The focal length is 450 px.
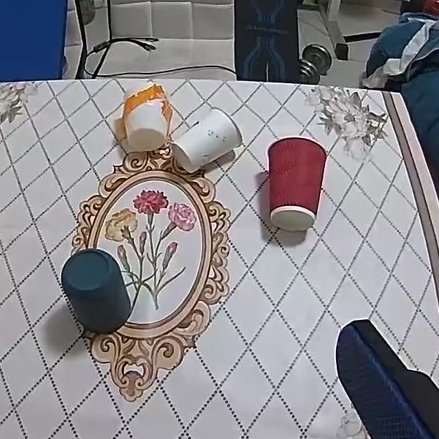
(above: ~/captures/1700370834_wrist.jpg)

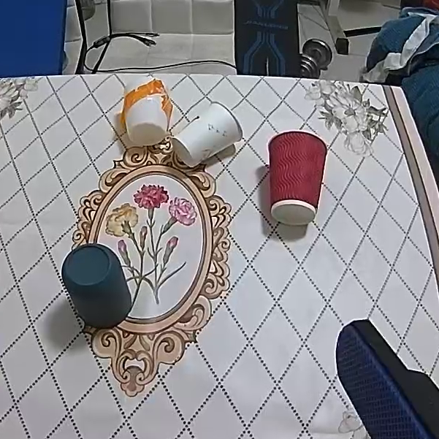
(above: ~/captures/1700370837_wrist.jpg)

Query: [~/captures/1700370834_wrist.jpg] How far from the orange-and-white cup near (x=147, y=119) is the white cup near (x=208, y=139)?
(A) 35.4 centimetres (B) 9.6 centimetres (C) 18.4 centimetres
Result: (B)
